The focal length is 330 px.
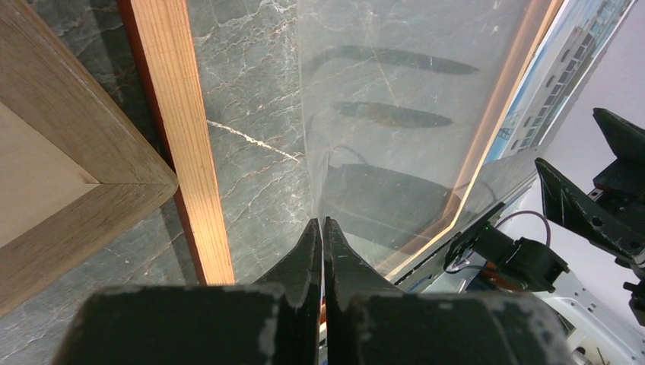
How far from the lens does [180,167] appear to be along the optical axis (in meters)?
0.13

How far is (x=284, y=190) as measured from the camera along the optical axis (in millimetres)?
208

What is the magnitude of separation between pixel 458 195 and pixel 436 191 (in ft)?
0.19

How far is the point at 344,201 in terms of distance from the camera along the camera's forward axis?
0.26m

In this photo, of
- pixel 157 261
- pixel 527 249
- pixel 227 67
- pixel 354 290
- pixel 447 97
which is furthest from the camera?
pixel 527 249

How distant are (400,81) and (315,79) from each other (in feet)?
0.26

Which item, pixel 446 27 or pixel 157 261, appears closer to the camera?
pixel 157 261

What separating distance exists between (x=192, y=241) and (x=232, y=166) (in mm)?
42

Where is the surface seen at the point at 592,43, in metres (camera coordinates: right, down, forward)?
(0.391, -0.208, 0.484)

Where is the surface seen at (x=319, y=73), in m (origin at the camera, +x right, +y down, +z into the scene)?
(-0.004, -0.059, 0.175)

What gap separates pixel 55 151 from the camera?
9.2 cm

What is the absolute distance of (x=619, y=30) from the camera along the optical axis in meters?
0.60

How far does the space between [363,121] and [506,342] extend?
7.85 inches

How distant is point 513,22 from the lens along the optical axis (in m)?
0.29

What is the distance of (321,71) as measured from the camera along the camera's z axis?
6.88 inches

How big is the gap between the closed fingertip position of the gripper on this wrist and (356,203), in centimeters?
13.1

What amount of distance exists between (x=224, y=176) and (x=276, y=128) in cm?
3.7

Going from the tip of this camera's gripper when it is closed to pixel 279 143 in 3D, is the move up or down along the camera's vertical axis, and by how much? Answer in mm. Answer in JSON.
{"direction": "up", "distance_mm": 41}

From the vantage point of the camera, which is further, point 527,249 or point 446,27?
point 527,249

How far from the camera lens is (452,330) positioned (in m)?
0.03

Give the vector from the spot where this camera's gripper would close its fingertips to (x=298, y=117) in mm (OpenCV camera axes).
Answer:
(-14, -55, 32)

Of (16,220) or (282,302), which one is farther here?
(16,220)

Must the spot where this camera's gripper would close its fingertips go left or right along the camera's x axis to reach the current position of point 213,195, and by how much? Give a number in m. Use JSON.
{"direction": "left", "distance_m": 0.049}

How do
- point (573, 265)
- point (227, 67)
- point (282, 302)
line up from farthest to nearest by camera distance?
point (573, 265)
point (227, 67)
point (282, 302)

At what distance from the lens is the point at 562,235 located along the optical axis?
0.83m

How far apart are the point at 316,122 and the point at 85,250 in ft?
0.41

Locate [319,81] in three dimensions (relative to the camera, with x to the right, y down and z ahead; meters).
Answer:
(-0.004, -0.055, 0.178)
